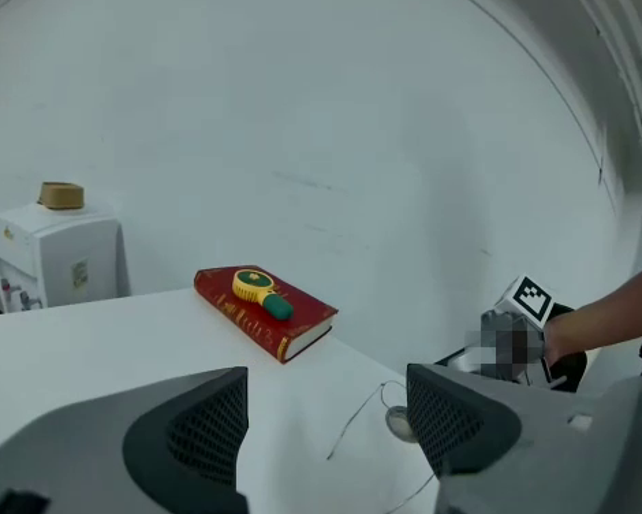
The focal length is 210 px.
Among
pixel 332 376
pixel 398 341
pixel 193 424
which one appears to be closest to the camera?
pixel 193 424

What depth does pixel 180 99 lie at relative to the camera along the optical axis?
1.462ft

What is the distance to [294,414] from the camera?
22.6cm

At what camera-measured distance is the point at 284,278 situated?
619 millimetres

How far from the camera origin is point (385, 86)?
0.506 metres

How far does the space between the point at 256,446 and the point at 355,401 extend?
0.160 metres

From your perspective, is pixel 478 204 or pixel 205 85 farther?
pixel 478 204

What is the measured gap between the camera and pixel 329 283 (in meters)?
0.642

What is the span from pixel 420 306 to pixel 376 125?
643 mm

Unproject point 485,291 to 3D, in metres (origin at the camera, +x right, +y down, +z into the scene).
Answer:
(0.729, 0.154, 0.750)

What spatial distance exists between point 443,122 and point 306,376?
0.811 metres

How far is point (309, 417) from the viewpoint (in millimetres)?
227

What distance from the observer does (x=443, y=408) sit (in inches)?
2.17

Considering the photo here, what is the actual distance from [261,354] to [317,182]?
45.4 centimetres

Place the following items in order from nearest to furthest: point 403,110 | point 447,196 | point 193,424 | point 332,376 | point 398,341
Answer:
1. point 193,424
2. point 332,376
3. point 403,110
4. point 447,196
5. point 398,341

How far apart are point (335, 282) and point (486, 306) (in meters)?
0.751

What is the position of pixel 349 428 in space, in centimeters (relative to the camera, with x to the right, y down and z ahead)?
(3.4, 22.7, 22.2)

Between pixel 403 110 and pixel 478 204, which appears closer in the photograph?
pixel 403 110

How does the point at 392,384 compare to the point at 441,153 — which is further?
the point at 441,153

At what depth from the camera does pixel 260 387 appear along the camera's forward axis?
253 millimetres

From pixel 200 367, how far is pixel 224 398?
257 millimetres

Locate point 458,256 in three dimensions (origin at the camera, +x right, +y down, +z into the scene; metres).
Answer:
(0.515, -0.004, 0.681)

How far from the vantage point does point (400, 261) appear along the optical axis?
0.655 meters
